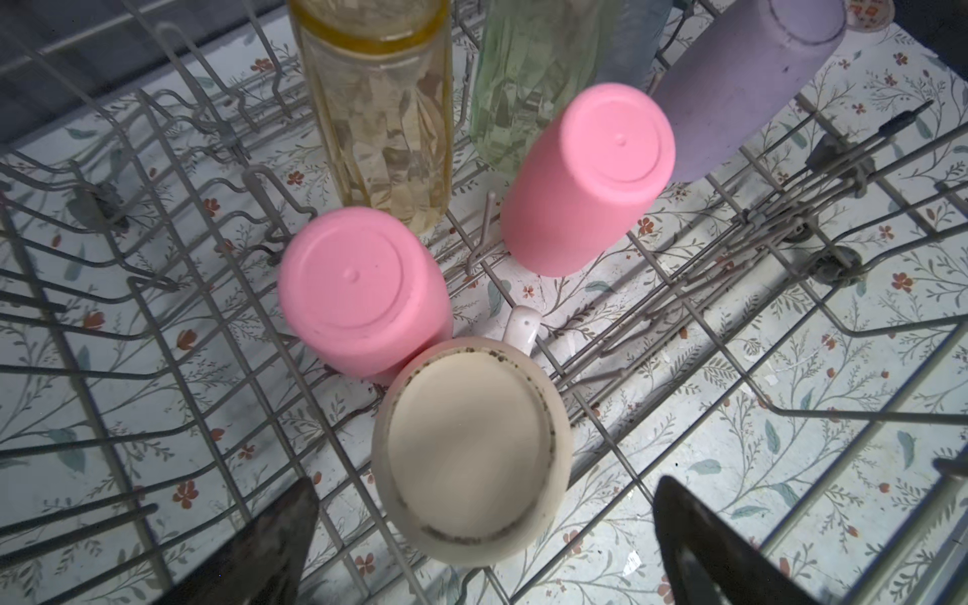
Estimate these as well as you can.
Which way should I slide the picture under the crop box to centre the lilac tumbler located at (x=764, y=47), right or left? left
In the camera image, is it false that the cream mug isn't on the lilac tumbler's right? no
